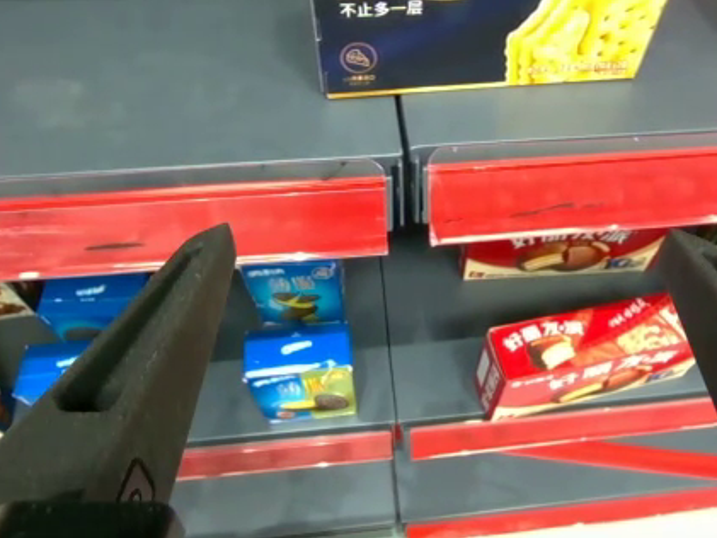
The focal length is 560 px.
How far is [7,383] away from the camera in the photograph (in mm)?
640

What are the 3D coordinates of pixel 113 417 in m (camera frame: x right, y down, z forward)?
(-0.033, 0.020, 0.077)

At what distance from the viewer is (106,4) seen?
320mm

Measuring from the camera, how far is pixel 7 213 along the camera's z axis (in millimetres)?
252

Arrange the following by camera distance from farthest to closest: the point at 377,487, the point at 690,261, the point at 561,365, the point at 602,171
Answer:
the point at 377,487
the point at 561,365
the point at 602,171
the point at 690,261

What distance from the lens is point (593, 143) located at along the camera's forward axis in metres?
0.246

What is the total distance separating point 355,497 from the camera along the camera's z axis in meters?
0.858

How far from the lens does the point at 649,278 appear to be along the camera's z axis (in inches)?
25.84

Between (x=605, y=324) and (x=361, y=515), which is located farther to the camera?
(x=361, y=515)

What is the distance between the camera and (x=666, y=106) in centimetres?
25.4

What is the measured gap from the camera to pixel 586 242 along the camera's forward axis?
2.075 ft

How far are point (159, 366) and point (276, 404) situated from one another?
19.15 inches

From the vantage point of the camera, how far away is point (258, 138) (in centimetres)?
25.9

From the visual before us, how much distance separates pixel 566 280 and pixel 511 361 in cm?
20.8

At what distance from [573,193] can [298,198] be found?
127 mm

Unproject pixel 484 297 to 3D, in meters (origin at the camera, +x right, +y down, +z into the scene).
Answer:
(0.155, 0.035, 0.668)

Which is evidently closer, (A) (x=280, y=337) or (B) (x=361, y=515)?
(A) (x=280, y=337)

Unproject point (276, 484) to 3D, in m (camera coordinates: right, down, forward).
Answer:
(-0.119, 0.318, 0.833)

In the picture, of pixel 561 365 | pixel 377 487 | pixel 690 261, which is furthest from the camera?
pixel 377 487

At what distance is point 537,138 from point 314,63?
0.120 m

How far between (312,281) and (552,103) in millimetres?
377

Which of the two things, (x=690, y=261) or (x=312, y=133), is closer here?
(x=690, y=261)

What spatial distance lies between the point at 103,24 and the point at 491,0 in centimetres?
21.1
